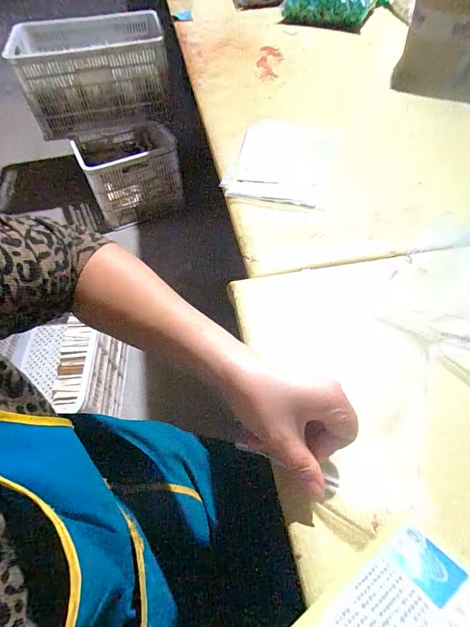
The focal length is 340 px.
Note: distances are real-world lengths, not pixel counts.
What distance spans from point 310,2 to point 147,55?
644 mm

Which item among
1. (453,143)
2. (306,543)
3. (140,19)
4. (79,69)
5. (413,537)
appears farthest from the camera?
(140,19)

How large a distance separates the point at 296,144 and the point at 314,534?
0.63 metres

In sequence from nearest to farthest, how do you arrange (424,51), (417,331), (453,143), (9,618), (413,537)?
1. (9,618)
2. (413,537)
3. (417,331)
4. (453,143)
5. (424,51)

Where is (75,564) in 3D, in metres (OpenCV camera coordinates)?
(-0.088, 0.138, 0.186)

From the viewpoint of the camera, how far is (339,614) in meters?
0.22

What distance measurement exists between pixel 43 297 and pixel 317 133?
0.58m

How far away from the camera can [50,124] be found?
1.49 m

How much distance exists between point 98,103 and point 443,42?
1304 millimetres

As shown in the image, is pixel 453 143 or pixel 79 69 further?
pixel 79 69

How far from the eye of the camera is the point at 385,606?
21.2 centimetres

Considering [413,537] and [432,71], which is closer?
[413,537]

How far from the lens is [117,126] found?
5.188 feet

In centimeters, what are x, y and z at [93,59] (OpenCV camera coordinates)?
(-54.3, -97.6, 130.5)

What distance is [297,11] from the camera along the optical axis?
1.05 m

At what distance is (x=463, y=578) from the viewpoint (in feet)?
0.67

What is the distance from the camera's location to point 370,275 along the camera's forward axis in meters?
0.43

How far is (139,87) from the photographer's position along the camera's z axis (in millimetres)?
1432

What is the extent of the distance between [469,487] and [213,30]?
1.32 metres

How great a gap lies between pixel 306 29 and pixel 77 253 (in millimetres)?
1090

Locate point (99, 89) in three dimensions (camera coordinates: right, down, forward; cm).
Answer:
(-53.8, -89.4, 135.3)

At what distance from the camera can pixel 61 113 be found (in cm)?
147.8
